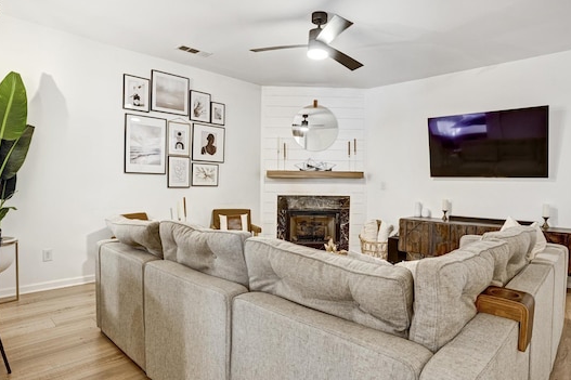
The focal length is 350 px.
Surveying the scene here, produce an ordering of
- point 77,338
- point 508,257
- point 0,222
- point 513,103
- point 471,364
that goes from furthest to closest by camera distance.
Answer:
point 513,103 > point 0,222 > point 77,338 > point 508,257 > point 471,364

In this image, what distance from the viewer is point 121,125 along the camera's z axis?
13.7 ft

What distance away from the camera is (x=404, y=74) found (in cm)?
480

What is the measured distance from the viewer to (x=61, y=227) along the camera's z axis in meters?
3.77

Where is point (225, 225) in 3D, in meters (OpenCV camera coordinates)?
(-0.81, 0.49, 4.91)

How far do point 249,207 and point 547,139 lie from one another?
4022 millimetres

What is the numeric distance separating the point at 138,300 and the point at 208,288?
29.2 inches

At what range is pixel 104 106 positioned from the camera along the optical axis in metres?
4.06

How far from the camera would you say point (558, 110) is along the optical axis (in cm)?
384

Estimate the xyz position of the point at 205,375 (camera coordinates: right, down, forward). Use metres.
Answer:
(-0.35, 0.81, 1.55)

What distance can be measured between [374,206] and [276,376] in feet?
14.9

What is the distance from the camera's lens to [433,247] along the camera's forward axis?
4339mm

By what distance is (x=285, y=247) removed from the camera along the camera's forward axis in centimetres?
140

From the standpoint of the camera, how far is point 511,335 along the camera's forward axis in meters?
1.06

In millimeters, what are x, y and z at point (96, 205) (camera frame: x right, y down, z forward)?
(-2067, 169, 4019)

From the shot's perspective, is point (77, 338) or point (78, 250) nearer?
point (77, 338)

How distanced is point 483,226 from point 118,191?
13.8ft

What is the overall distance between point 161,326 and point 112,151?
2.88 meters

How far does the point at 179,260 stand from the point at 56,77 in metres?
2.94

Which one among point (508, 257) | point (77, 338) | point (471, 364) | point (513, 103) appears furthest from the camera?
point (513, 103)

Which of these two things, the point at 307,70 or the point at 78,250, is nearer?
the point at 78,250

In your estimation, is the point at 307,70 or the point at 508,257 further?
the point at 307,70

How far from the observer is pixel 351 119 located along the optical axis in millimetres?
5608
